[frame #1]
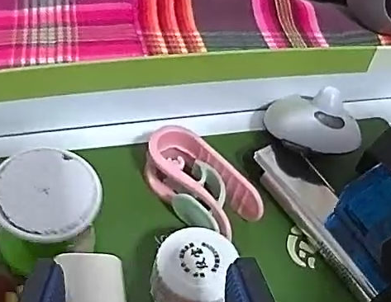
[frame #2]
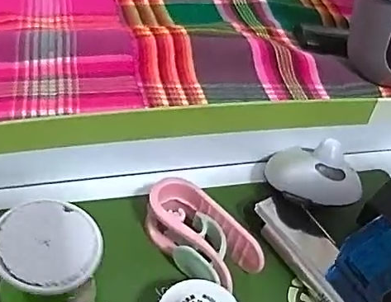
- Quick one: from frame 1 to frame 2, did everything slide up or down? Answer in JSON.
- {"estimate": "down"}
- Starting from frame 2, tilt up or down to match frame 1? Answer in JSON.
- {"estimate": "down"}
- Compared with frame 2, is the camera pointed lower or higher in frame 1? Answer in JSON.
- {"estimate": "lower"}
